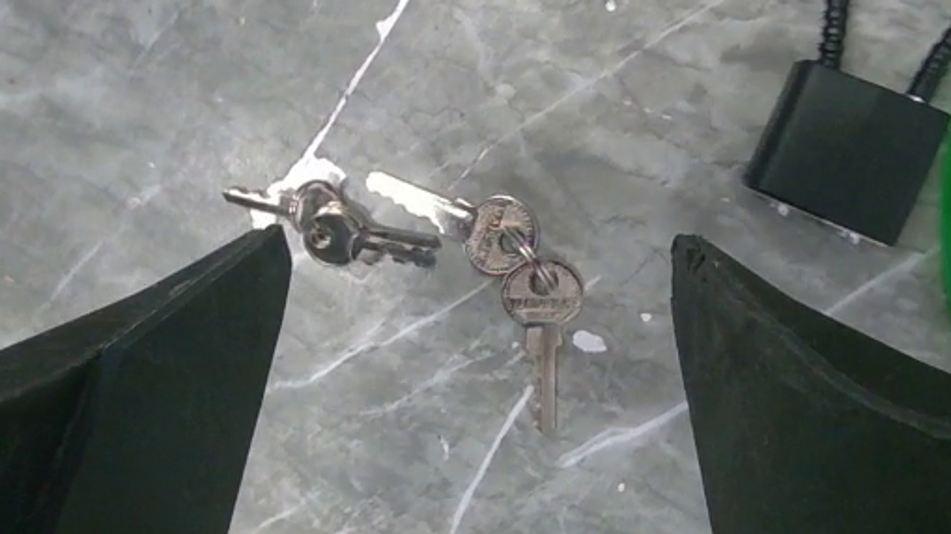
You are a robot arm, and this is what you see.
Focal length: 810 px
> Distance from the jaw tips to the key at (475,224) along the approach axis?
About 3 centimetres, forward only.
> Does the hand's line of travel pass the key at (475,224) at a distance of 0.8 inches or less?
nope
